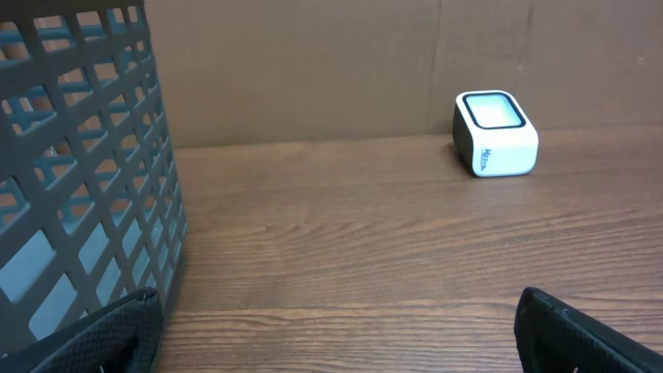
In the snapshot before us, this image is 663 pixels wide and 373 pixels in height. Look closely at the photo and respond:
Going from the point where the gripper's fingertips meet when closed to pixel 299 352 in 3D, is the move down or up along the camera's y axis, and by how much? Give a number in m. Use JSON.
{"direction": "down", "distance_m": 0.096}

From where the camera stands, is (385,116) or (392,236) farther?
(385,116)

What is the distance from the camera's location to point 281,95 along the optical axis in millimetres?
593

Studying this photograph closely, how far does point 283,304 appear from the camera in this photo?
0.304 meters

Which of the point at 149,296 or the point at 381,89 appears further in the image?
the point at 381,89

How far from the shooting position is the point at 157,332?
0.286ft

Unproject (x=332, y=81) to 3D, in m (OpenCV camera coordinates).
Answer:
(-0.001, -0.182, 0.577)

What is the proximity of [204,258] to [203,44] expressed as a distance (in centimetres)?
37.5

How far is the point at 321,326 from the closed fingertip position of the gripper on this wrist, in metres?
0.204

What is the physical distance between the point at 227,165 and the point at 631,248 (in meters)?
0.533

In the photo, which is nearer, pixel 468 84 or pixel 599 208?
pixel 599 208

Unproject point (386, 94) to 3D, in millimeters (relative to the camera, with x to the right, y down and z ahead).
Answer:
(94, -161, 585)

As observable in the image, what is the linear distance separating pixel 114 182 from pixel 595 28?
0.681 meters

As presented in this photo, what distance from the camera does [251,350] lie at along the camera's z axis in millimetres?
267

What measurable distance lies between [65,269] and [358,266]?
246mm

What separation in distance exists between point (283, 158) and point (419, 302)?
0.348 metres

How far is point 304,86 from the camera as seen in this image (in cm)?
58.3

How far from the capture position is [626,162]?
48.6cm

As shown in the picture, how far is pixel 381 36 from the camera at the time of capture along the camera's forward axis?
539 millimetres

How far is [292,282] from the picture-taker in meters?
0.327

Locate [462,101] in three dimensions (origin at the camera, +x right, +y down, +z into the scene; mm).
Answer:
(194, -129, 501)

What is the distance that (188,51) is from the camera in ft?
1.835

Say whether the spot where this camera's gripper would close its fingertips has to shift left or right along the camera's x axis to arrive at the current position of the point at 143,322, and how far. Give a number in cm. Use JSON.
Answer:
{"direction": "left", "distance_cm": 4.4}

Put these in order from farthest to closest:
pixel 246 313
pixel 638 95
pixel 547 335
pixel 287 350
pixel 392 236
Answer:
pixel 638 95
pixel 392 236
pixel 246 313
pixel 287 350
pixel 547 335

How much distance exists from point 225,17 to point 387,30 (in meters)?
0.260

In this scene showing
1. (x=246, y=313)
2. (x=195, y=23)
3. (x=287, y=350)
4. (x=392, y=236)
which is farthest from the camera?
(x=195, y=23)

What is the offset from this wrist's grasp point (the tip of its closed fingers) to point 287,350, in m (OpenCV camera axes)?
(-0.035, 0.095, 0.169)
